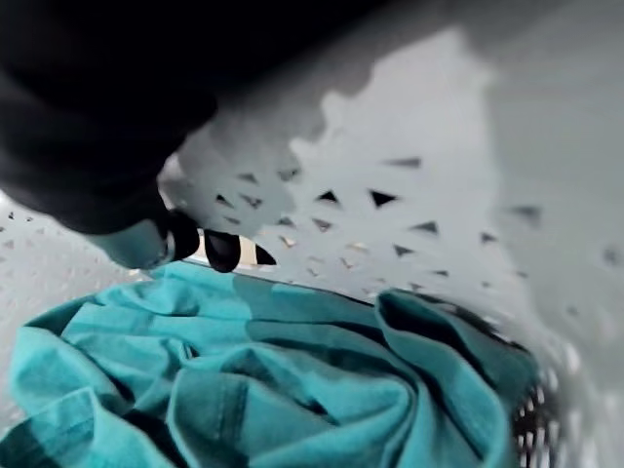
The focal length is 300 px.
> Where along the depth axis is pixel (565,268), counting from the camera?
71 mm
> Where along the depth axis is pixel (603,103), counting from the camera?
39 mm
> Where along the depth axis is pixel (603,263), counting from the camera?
65 mm
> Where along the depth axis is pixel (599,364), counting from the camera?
94 mm
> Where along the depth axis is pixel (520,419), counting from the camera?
137 mm
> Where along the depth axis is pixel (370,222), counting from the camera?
86 mm
